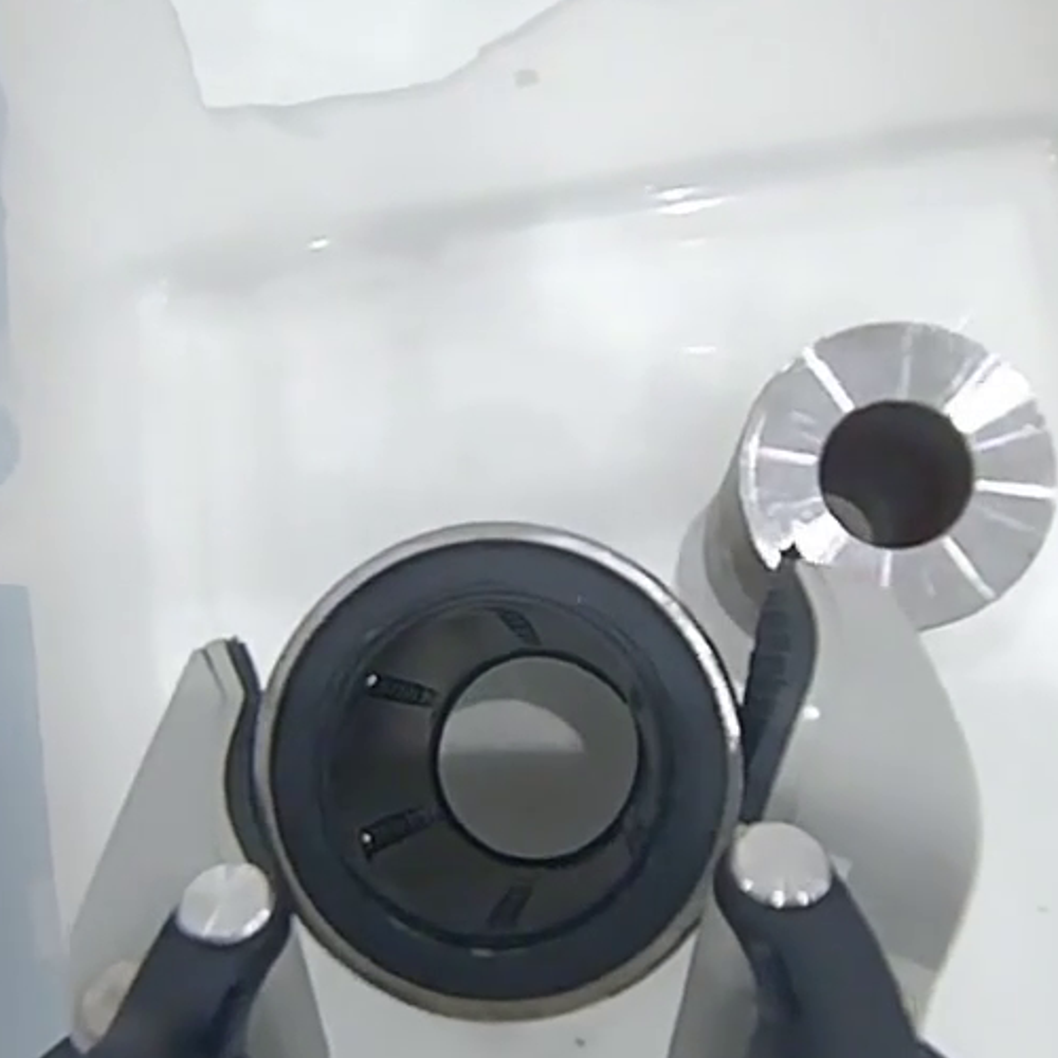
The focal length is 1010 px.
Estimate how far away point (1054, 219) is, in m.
0.170
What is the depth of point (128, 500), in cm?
18.3
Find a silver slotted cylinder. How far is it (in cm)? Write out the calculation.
Pixel: (902, 458)
Edge pixels: (728, 475), (1056, 475)
Apparent size = 1056 - 728 = 328 px
Actual size ≈ 3.9 cm
Distance from the camera = focal length * actual size / apparent size = 1010 * 3.9 / 328 = 12.0 cm
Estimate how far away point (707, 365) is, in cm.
17.6
